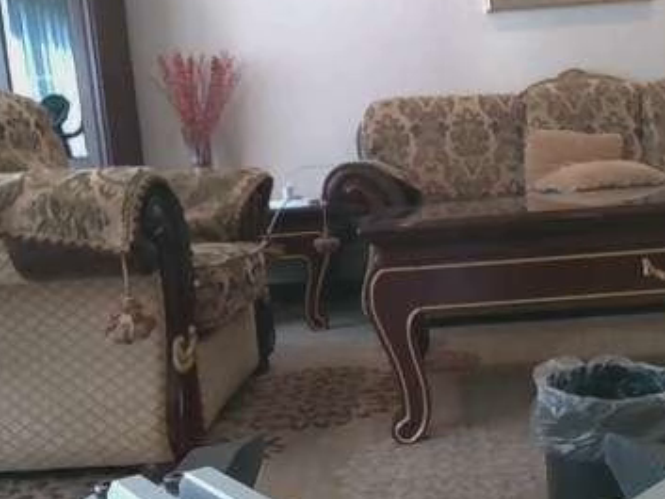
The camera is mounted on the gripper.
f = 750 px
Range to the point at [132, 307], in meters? 1.414 m.
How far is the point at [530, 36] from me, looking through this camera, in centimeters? 365.0 cm.
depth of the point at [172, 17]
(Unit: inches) 151.4 in.
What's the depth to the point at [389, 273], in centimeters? 166.3 cm.
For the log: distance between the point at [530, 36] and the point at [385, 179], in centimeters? 134.8 cm.
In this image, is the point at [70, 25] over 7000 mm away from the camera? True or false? False.
